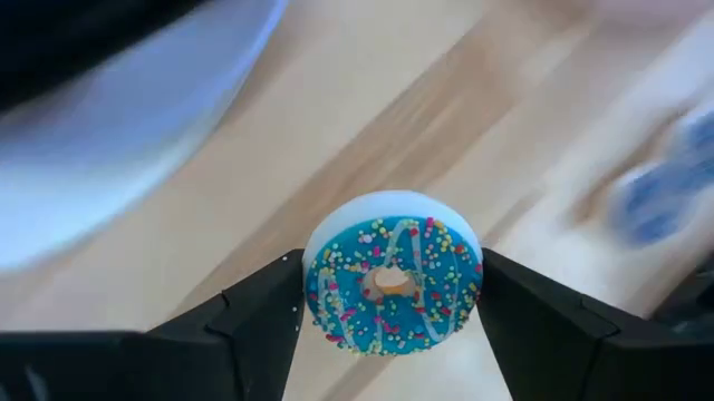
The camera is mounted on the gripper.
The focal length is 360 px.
Could you tell me whether the small blue-iced donut at (393, 257) would fit into a gap 3 cm wide?
Options: No | Yes
Answer: No
What's the distance from my viewpoint to the small blue-iced donut at (393, 257)?
Options: 8.7 cm | 15.4 cm
Answer: 8.7 cm
